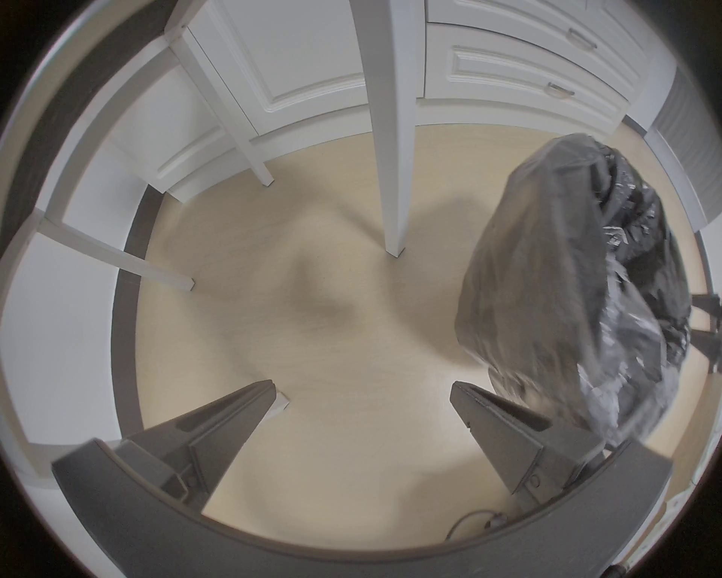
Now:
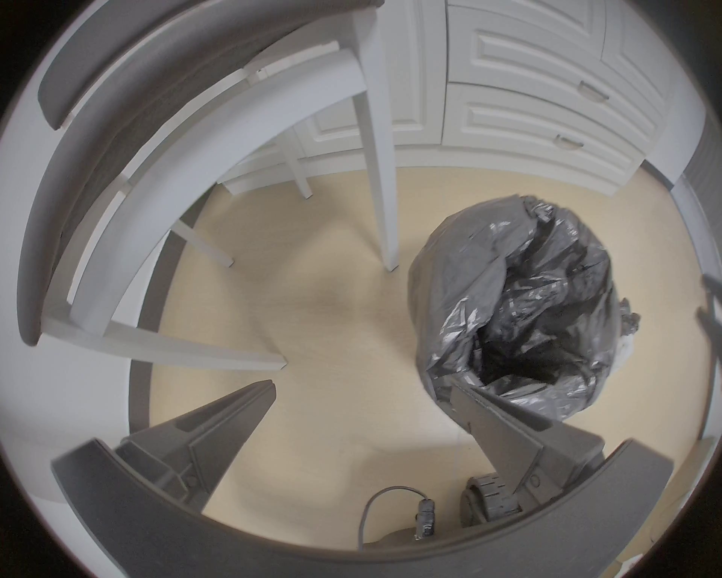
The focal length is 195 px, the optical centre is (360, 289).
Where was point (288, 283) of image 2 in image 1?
[266, 297]
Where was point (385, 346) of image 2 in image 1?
[412, 355]
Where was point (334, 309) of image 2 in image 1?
[335, 320]
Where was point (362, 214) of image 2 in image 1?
[343, 191]
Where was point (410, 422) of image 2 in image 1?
[458, 436]
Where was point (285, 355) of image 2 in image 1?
[285, 391]
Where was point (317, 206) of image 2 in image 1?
[283, 192]
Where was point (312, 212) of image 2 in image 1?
[279, 200]
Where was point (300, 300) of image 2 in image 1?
[287, 317]
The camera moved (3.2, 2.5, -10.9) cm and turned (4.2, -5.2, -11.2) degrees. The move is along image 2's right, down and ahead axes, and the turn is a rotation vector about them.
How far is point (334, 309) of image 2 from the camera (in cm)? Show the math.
Match in image 1: (335, 320)
Lens distortion: small
Corrected for the turn = (335, 320) rotated by (-4.2, 5.2, 11.2) degrees = (346, 331)
Parallax in y = 331 − 309 = 22 px
Pixels from centre = 331 − 289 = 42 px
Depth = (focal length × move down − pixels from centre × move ahead) / parallax = (195 × 2.5 − 42 × (-10.9)) / 22 = (487.5 − (-457.8)) / 22 = 945.3 / 22 = 43.0 cm
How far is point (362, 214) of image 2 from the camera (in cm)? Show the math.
Match in image 1: (343, 191)
Lens distortion: small
Corrected for the turn = (343, 191) rotated by (-4.2, 5.2, 11.2) degrees = (378, 209)
Parallax in x = 378 − 362 = 16 px
Pixels from centre = 378 − 360 = 18 px
Depth = (focal length × move right − pixels from centre × move ahead) / parallax = (195 × 3.2 − 18 × (-10.9)) / 16 = (624 − (-196.2)) / 16 = 820.2 / 16 = 51.3 cm
